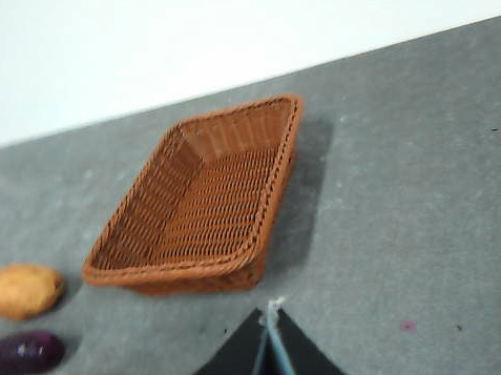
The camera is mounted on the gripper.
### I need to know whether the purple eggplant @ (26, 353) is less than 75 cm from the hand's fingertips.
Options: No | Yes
Yes

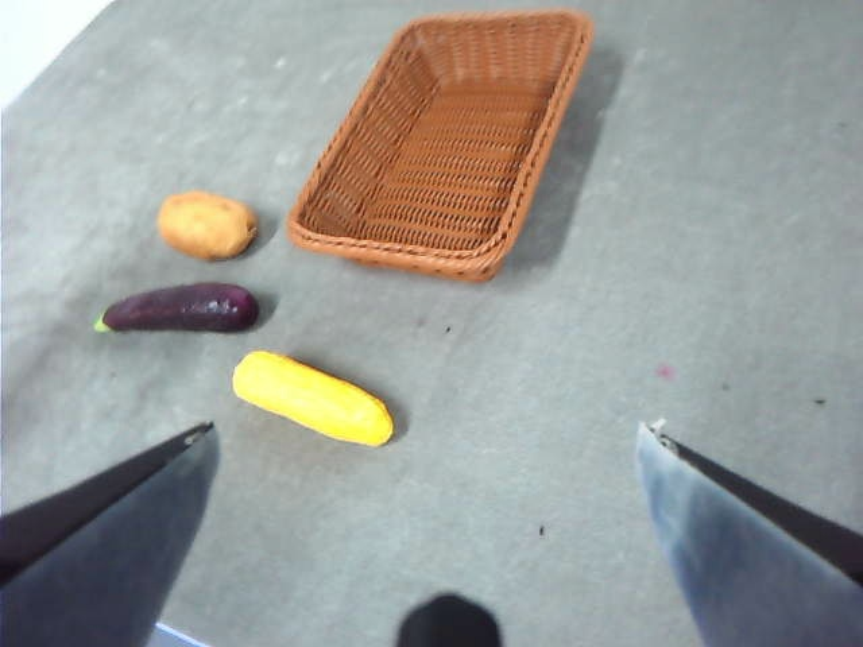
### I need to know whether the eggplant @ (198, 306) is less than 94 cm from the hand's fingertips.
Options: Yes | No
Yes

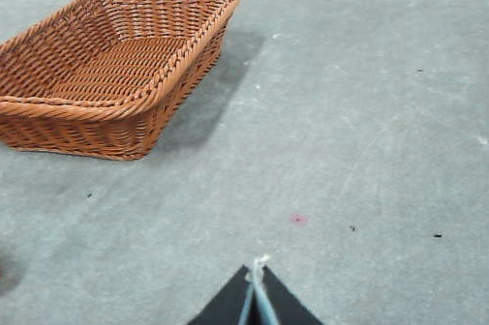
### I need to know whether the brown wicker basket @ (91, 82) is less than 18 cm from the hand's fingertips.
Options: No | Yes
No

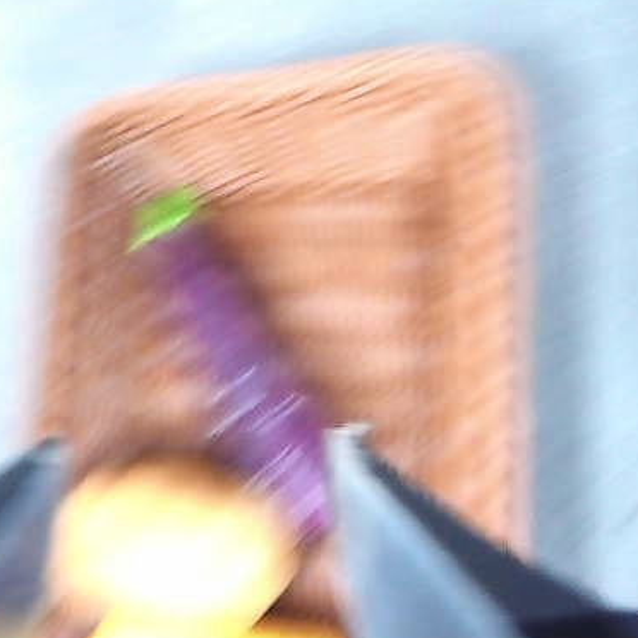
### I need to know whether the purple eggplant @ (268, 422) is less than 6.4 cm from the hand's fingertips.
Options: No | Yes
No

